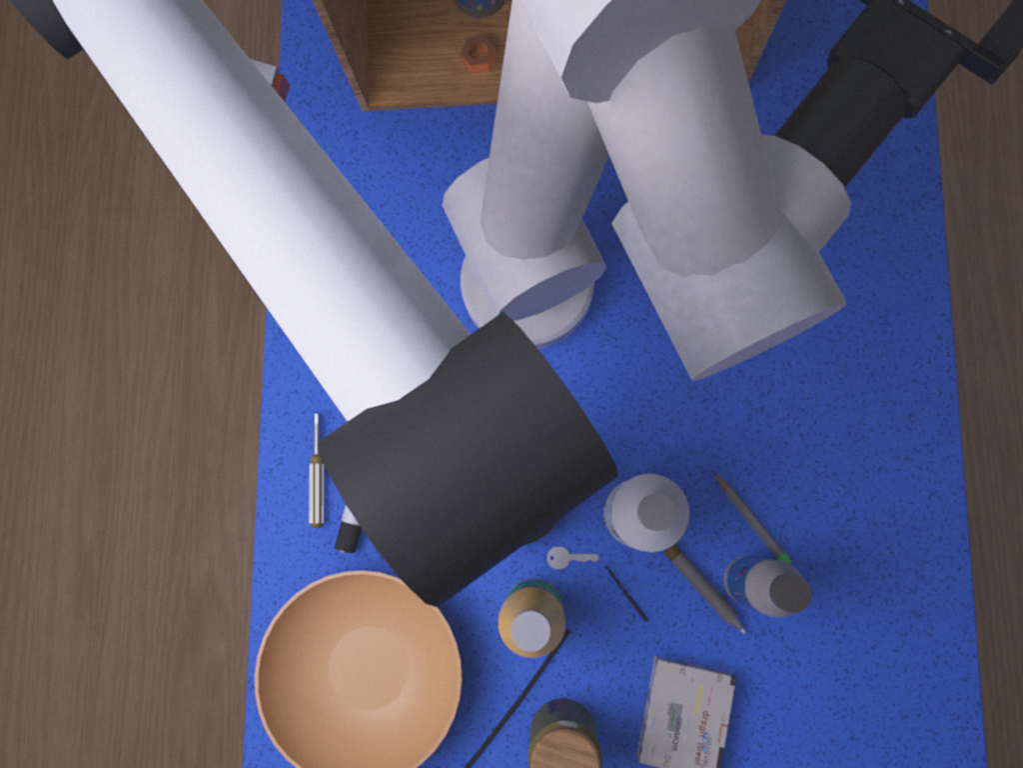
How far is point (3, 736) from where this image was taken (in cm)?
143.6

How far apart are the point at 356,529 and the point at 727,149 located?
54.2 cm

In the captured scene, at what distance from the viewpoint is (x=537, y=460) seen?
30.9cm

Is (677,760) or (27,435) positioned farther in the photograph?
(27,435)

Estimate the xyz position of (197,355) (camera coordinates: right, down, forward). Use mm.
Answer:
(-564, -51, 1526)

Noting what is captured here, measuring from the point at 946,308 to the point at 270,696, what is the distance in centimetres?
75.6

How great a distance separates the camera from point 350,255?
348mm

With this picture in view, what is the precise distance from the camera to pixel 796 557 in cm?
82.1

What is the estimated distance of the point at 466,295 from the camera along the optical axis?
0.840m

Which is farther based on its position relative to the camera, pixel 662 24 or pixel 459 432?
pixel 662 24

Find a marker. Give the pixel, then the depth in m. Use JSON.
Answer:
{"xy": [703, 587], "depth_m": 0.807}

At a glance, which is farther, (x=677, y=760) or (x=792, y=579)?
(x=677, y=760)

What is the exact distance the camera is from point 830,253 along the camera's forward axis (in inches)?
34.14

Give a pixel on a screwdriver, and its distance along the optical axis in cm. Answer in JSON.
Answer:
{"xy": [316, 479], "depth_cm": 83.8}

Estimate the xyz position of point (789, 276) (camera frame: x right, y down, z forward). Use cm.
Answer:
(15.5, -6.0, 47.3)

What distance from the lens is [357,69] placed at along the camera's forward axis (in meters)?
0.855

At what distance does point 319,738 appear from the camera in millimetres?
793

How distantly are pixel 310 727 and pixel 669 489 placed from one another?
0.404 meters

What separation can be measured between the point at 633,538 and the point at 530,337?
0.737ft
